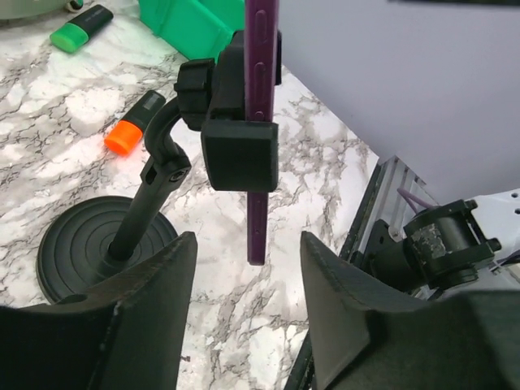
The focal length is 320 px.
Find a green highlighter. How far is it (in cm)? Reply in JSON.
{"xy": [78, 30], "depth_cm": 35.9}
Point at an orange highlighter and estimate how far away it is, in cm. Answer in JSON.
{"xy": [125, 136], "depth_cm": 32.1}
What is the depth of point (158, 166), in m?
0.164
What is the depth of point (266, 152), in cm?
9.4
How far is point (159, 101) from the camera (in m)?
0.375
